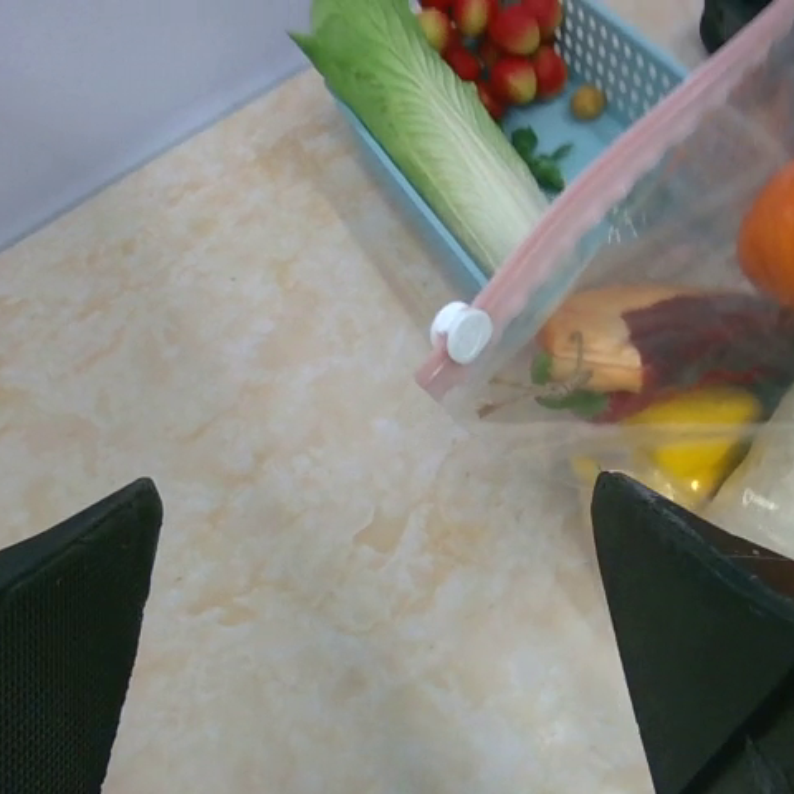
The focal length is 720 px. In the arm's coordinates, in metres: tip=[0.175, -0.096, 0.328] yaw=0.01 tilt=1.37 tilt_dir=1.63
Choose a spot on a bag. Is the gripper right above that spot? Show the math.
Bag: at (687, 323)
Where the gripper would land: (507, 680)
Error right in the picture ≈ 0.095 m
Error up in the picture ≈ 0.105 m
Picture right, in the arm's axes = (cos(yaw), sin(yaw)) = (cos(0.01), sin(0.01)) = (1.000, 0.010)
Picture up, in the arm's axes = (-sin(yaw), cos(yaw)) = (-0.010, 1.000)
Move = error right · picture right + error up · picture up = 0.095 · (1.000, 0.010) + 0.105 · (-0.010, 1.000) = (0.094, 0.106) m
Goal = tip + move = (0.175, -0.096) + (0.094, 0.106) = (0.269, 0.010) m
Distance to move = √(0.094² + 0.106²) = 0.142 m
Lined up (within 0.02 m)? 0.142 ≥ 0.02, so no
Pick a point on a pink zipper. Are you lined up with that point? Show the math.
Pink zipper: at (599, 189)
Where the gripper would land: (507, 680)
Error right in the picture ≈ 0.060 m
Error up in the picture ≈ 0.107 m
Picture right, in the arm's axes = (cos(yaw), sin(yaw)) = (cos(0.01), sin(0.01)) = (1.000, 0.010)
Picture up, in the arm's axes = (-sin(yaw), cos(yaw)) = (-0.010, 1.000)
Move = error right · picture right + error up · picture up = 0.060 · (1.000, 0.010) + 0.107 · (-0.010, 1.000) = (0.059, 0.108) m
Goal = tip + move = (0.175, -0.096) + (0.059, 0.108) = (0.234, 0.012) m
Distance to move = √(0.059² + 0.108²) = 0.123 m
Lined up (within 0.02 m)? 0.123 ≥ 0.02, so no
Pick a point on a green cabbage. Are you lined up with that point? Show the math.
Green cabbage: at (391, 78)
Where the gripper would land: (507, 680)
Error right in the picture ≈ -0.039 m
Error up in the picture ≈ 0.384 m
Picture right, in the arm's axes = (cos(yaw), sin(yaw)) = (cos(0.01), sin(0.01)) = (1.000, 0.010)
Picture up, in the arm's axes = (-sin(yaw), cos(yaw)) = (-0.010, 1.000)
Move = error right · picture right + error up · picture up = -0.039 · (1.000, 0.010) + 0.384 · (-0.010, 1.000) = (-0.043, 0.384) m
Goal = tip + move = (0.175, -0.096) + (-0.043, 0.384) = (0.132, 0.288) m
Distance to move = √((-0.043)² + 0.384²) = 0.386 m
Lined up (within 0.02 m)? 0.386 ≥ 0.02, so no
